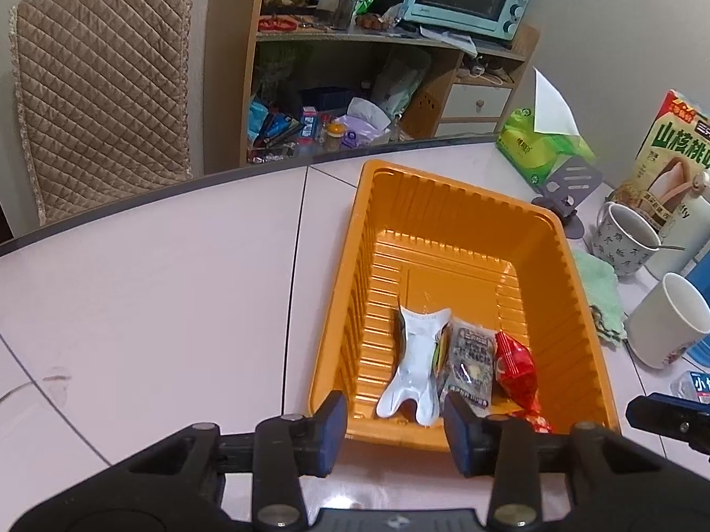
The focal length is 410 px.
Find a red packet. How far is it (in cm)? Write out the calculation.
Pixel: (517, 368)
Opposite edges: (502, 388), (537, 378)
Span in the image = √((537 - 502)² + (388 - 378)²) = 36 px
Physical span ≈ 2.8 cm
Distance = focal length × physical span / span in the image = 410 × 2.8 / 36 = 31.9 cm
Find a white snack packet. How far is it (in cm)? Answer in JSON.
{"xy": [416, 359], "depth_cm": 29.6}
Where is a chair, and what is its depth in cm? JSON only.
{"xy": [100, 94], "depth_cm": 62.0}
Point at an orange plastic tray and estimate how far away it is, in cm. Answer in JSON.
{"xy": [462, 213], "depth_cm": 40.4}
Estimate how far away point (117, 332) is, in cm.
26.6
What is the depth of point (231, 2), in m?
0.659
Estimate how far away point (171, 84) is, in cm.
71.3
